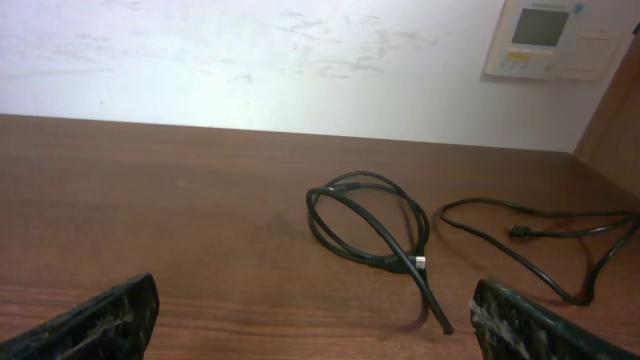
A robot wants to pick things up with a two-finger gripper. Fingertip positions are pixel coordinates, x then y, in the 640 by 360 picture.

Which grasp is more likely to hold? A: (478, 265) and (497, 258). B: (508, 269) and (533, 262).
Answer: B

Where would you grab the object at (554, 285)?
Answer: [[497, 263], [554, 275]]

